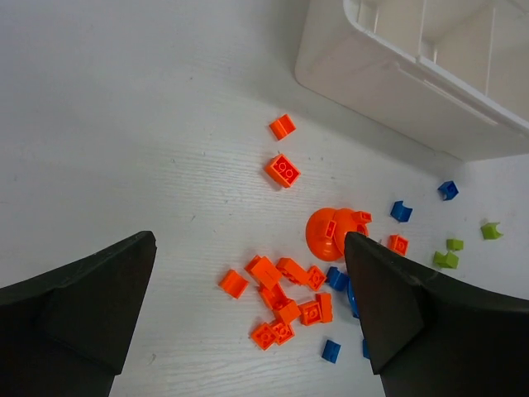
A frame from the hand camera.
Relative to the end effector, the tiny blue brick located at (331, 351) falls on the right.
Laterally, the lime green brick located at (449, 260) lies away from the gripper tips by 19.1 centimeters to the right.
The approach depth from the fingertips to the lime green brick located at (449, 260) is about 7.7 centimeters.
